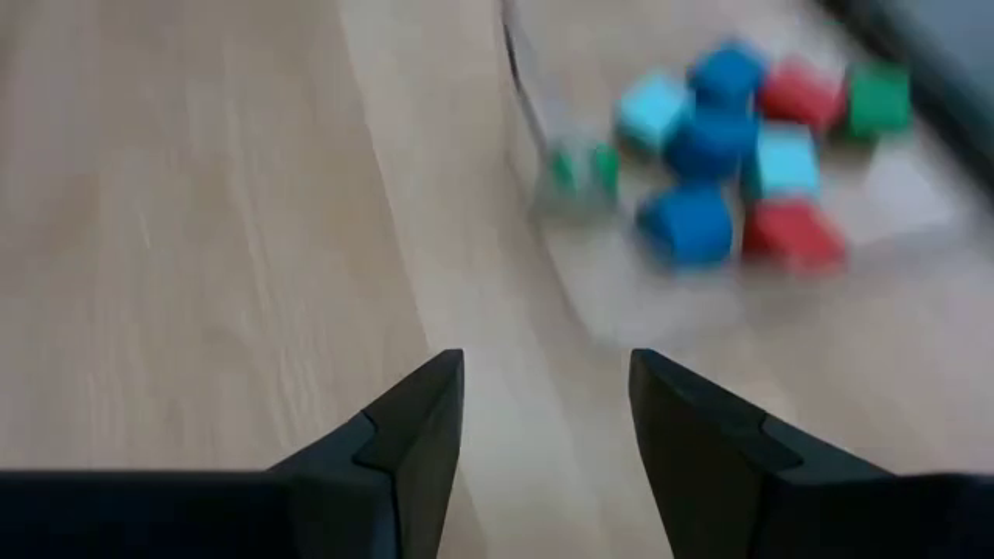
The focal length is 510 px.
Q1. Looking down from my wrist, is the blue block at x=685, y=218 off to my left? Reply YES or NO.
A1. NO

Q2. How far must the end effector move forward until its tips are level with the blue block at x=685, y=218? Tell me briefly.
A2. Something like 12.8 centimeters.

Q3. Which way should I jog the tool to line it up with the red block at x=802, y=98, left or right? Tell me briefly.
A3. Right.

